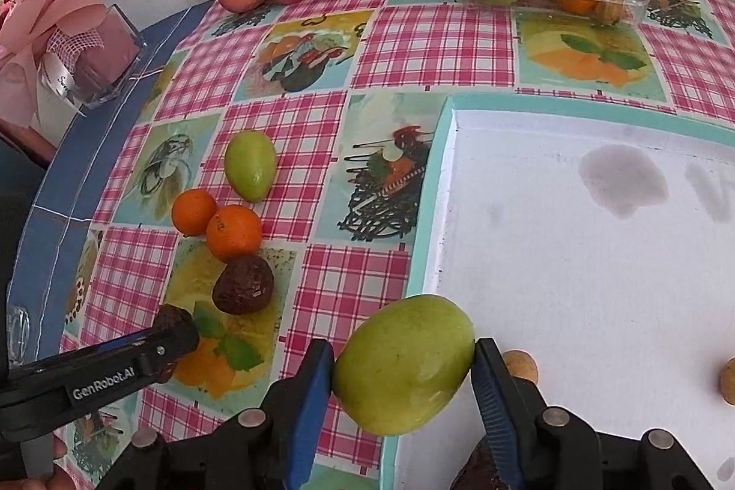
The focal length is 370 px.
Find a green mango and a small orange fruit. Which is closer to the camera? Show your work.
Green mango: pixel (408, 356), depth ~ 10.5 cm
Small orange fruit: pixel (232, 229), depth ~ 21.1 cm
Comparison: 10.5 < 21.1
Closer to the camera: green mango
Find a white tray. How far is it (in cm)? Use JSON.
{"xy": [629, 302], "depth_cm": 17.0}
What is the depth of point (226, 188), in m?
0.26
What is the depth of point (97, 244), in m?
0.29
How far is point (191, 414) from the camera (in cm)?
20.6
